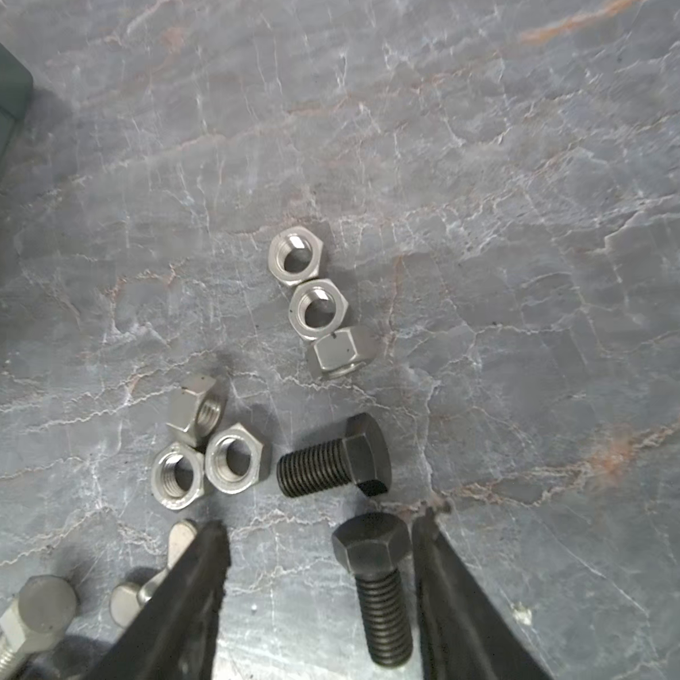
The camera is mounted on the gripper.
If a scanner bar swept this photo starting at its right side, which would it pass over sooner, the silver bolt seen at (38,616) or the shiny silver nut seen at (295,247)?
The shiny silver nut
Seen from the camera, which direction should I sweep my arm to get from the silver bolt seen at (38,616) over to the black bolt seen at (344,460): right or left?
Right
